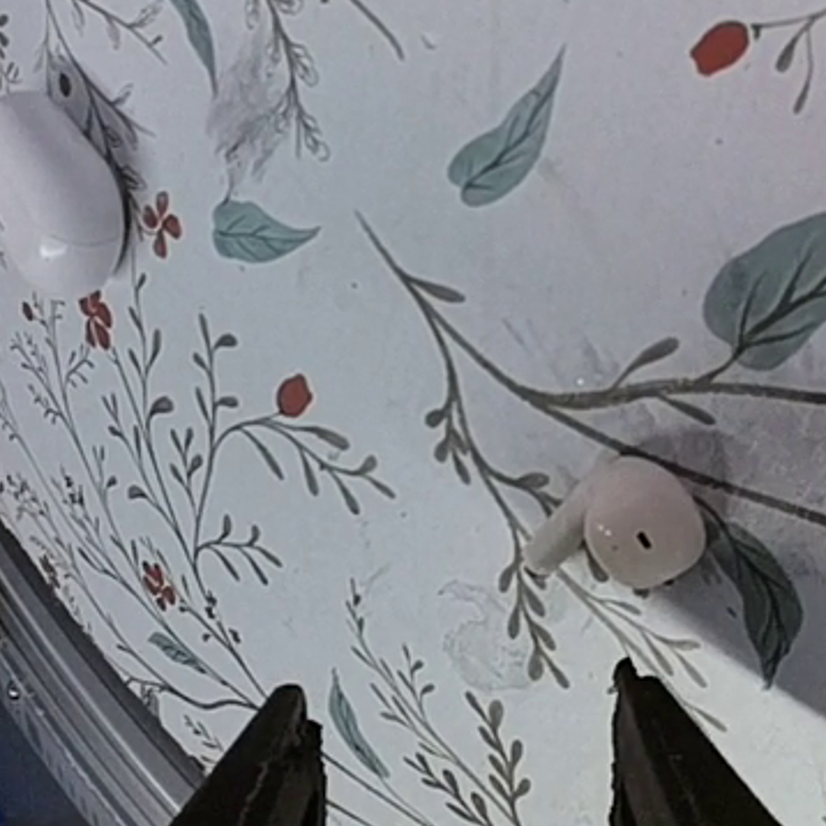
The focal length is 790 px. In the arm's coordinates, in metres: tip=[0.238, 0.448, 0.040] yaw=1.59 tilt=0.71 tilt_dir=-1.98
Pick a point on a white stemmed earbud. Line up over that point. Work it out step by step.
White stemmed earbud: pixel (626, 522)
Going straight down, the gripper lands at: (582, 617)
Offset right in the picture ≈ 0.011 m
Offset up in the picture ≈ 0.024 m
Picture right, in the arm's axes = (cos(yaw), sin(yaw)) = (cos(1.59), sin(1.59)) = (-0.019, 1.000)
Picture up, in the arm's axes = (-sin(yaw), cos(yaw)) = (-1.000, -0.019)
Move = offset right * picture right + offset up * picture up = 0.011 * (-0.019, 1.000) + 0.024 * (-1.000, -0.019) = (-0.024, 0.011) m
New position = tip + move = (0.238, 0.448) + (-0.024, 0.011) = (0.214, 0.459) m
Length of the move = sqrt((-0.024)^2 + 0.011^2) = 0.026 m
Lined up before moving (within 0.02 m)? 0.026 >= 0.02, so no
